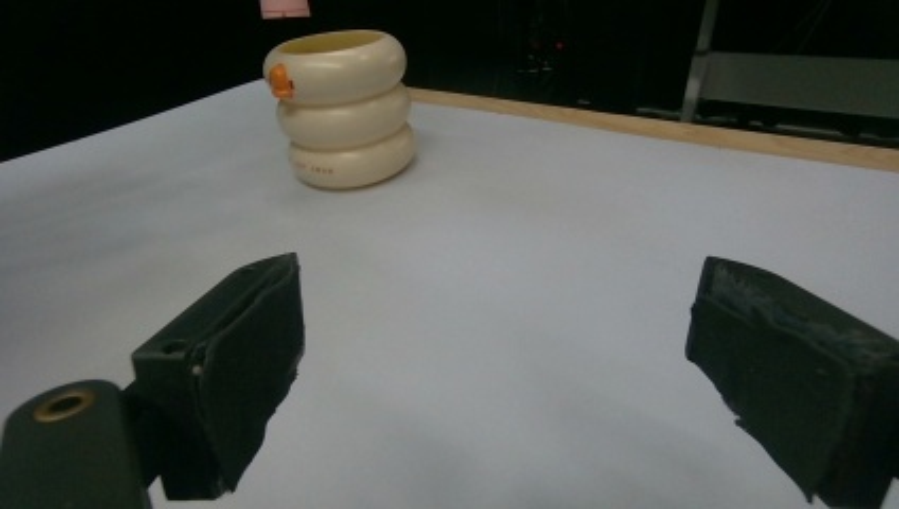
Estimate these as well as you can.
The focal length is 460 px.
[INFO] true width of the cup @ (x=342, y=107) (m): 0.097
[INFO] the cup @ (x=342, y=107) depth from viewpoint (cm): 31.8
